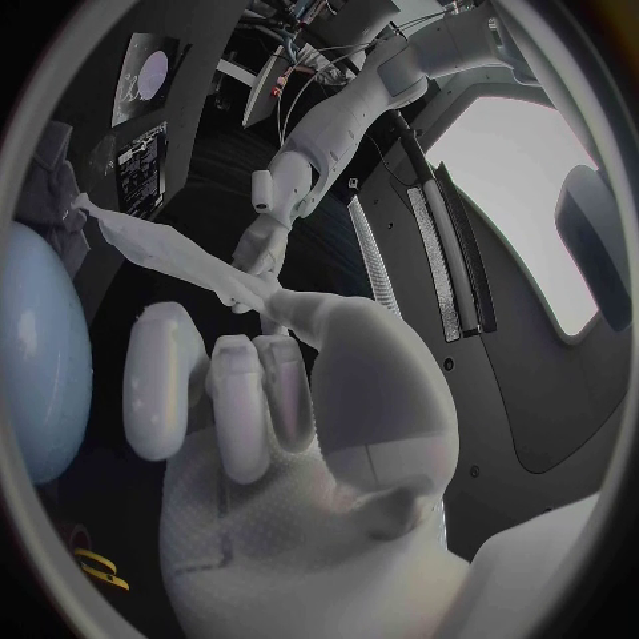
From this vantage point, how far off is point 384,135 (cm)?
approximately 200 cm
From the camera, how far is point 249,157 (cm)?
approximately 148 cm
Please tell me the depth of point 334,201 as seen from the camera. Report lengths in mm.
approximately 2406 mm
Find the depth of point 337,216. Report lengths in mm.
approximately 2161 mm
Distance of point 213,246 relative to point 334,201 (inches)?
approximately 82 in
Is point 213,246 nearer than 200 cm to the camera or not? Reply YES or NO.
YES
